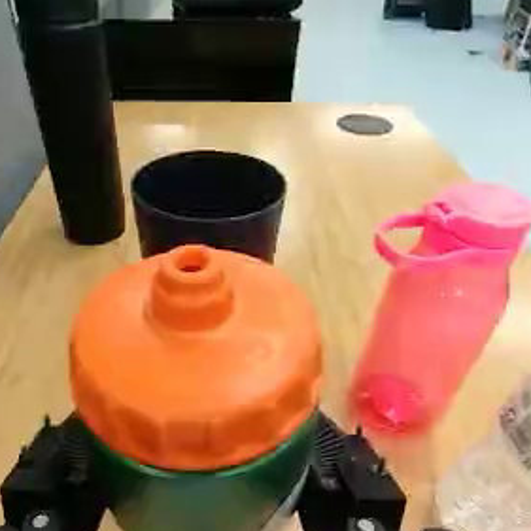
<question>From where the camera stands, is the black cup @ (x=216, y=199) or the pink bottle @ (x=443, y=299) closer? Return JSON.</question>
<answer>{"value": "pink bottle"}</answer>
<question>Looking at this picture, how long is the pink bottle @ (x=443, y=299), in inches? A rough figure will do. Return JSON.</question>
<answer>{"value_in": 7}</answer>
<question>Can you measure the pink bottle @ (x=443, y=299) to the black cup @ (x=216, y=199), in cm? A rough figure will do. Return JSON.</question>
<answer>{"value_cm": 15}</answer>
